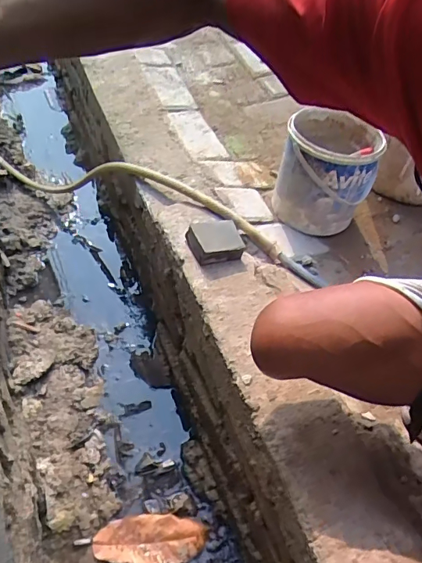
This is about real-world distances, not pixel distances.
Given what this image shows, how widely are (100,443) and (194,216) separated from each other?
515 mm

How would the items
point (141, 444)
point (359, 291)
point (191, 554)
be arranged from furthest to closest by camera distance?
point (141, 444) > point (191, 554) > point (359, 291)

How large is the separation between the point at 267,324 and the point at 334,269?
0.389 metres

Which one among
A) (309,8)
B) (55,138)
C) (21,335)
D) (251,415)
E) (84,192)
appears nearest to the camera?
(309,8)

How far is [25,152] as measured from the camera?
56.72 inches

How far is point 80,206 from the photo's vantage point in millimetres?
1327

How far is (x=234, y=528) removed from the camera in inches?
32.74

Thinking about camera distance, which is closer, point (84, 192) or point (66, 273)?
point (66, 273)

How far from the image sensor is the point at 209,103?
1.138 meters

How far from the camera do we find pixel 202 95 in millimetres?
1147

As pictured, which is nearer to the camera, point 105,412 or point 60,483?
point 60,483

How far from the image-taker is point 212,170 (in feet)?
3.202

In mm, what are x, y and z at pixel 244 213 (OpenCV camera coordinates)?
(67, -134, 889)

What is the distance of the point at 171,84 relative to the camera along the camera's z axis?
1.171 m

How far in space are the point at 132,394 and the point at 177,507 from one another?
0.844 feet

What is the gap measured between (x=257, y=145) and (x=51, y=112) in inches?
34.22

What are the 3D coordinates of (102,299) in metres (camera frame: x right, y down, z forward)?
(-0.281, 0.048, 1.165)

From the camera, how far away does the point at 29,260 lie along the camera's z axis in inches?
46.88

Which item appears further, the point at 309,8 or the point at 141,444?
the point at 141,444

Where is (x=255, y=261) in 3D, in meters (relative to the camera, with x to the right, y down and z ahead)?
(0.081, -0.036, 0.810)

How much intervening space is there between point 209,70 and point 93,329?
760 mm

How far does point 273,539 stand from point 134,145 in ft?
2.623

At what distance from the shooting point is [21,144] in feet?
4.804
